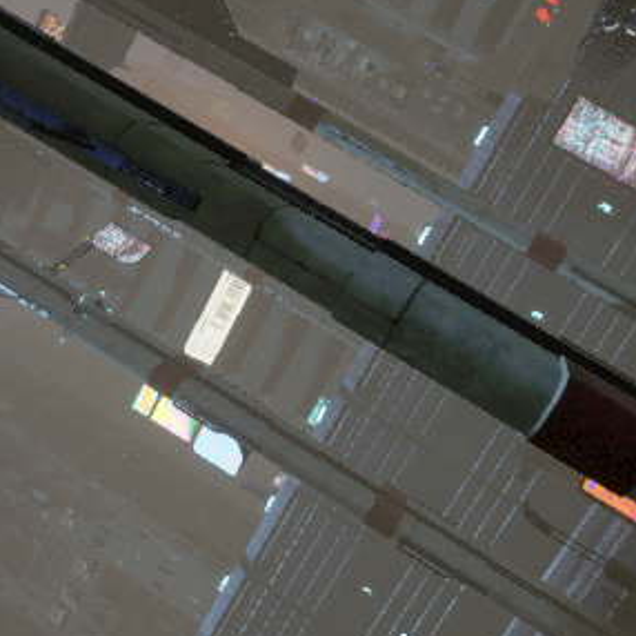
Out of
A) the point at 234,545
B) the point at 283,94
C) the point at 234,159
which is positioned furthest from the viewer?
the point at 234,545

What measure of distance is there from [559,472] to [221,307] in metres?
26.0

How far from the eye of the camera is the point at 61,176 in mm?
54581

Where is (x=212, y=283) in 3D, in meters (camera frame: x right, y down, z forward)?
(-7.17, -2.61, 50.98)

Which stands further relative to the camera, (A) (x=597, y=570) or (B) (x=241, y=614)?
(B) (x=241, y=614)

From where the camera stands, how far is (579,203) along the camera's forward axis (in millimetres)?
32761

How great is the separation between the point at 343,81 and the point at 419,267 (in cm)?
4039

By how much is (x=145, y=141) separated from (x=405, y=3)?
40.8 m

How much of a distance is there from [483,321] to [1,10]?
7.73 metres

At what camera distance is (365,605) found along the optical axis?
40.3 m

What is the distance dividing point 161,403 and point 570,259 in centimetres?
1543

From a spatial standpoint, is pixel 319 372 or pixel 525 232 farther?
pixel 319 372

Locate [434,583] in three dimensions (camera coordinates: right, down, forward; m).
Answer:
(6.40, 13.97, 38.72)

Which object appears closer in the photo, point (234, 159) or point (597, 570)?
point (234, 159)

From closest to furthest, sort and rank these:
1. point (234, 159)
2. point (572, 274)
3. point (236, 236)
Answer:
1. point (236, 236)
2. point (234, 159)
3. point (572, 274)

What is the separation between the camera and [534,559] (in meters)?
37.1

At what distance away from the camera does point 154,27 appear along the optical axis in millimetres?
23395

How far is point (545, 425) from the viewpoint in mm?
7097

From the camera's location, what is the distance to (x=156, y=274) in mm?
52584

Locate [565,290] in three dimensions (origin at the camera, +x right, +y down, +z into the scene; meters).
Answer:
(12.30, -1.42, 33.98)

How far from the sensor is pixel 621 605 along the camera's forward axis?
25.4 m

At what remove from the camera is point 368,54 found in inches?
1766

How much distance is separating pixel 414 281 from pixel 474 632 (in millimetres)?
36346
